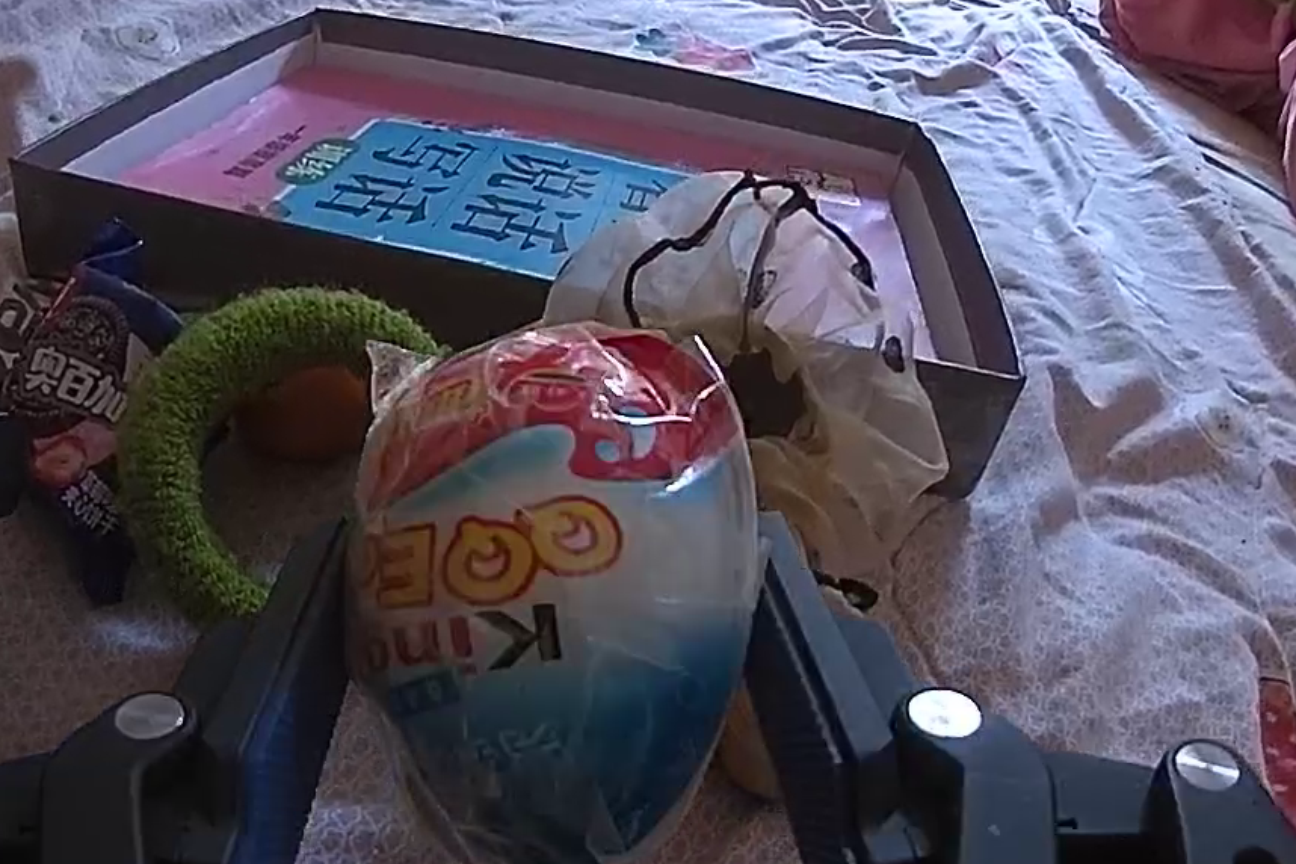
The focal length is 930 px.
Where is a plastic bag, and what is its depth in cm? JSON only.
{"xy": [555, 573], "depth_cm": 8.9}
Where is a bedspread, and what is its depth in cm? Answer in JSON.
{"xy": [1201, 532], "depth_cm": 22.8}
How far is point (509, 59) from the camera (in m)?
0.433
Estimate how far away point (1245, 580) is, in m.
0.201
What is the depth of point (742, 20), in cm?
60.9
